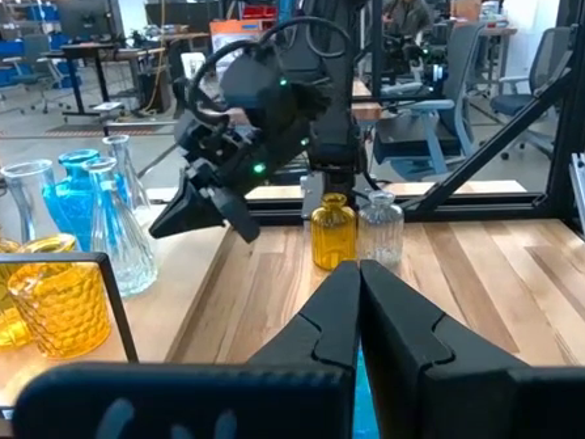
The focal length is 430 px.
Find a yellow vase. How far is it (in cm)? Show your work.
Pixel: (334, 216)
Edge pixels: (312, 231), (355, 231)
Apparent span = 355 - 312 = 43 px
Physical span ≈ 5.8 cm
Distance = focal length × physical span / apparent span = 430 × 5.8 / 43 = 58.0 cm
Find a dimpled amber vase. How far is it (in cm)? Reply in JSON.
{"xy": [56, 290], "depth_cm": 36.3}
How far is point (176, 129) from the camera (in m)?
0.45
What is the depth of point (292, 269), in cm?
59.1
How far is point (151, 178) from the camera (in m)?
3.30
